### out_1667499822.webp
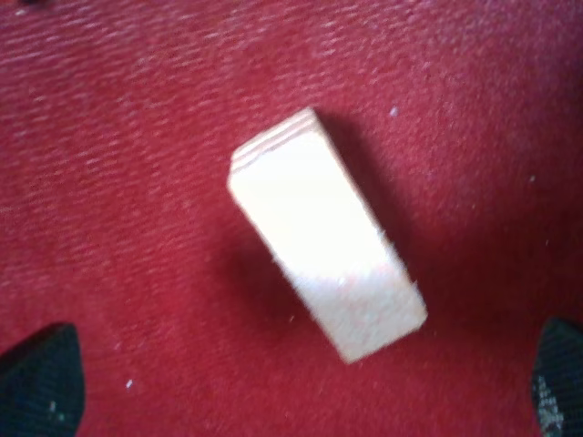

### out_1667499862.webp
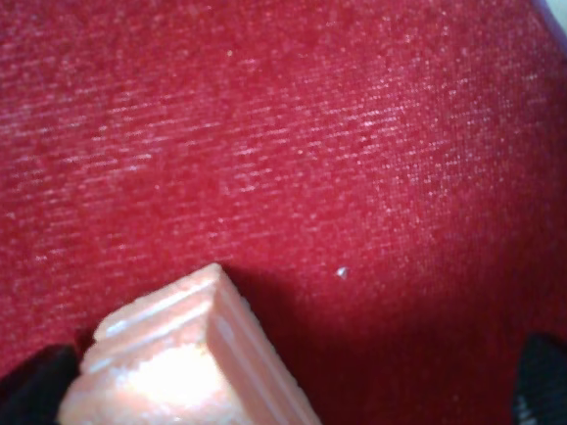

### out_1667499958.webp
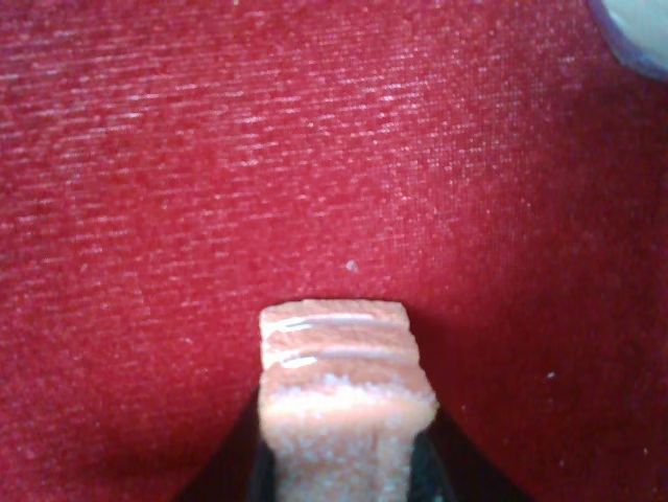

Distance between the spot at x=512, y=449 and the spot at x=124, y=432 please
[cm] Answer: 8.3 cm
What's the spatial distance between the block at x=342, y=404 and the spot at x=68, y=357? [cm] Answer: 6.3 cm
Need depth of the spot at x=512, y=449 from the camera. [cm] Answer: 14.0 cm
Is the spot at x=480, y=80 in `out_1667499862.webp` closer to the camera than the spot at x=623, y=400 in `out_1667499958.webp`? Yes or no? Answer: Yes
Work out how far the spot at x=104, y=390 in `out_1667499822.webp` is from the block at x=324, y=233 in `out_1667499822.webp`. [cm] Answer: 10.7 cm
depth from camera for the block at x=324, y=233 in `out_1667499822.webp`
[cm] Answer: 14.3 cm
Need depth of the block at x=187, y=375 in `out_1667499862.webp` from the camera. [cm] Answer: 9.2 cm
